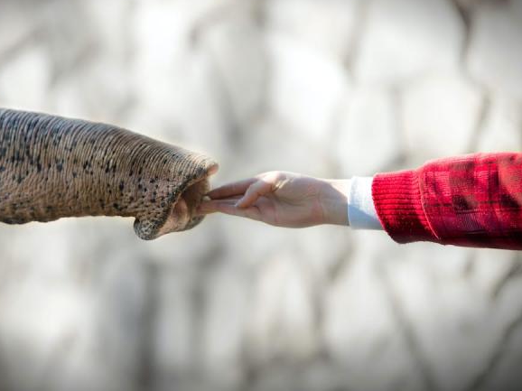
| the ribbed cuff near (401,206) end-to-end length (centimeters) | 8.6 |
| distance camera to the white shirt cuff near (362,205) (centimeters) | 153.7 |
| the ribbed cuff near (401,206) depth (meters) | 1.474 |
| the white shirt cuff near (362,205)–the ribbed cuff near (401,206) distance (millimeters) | 73 |
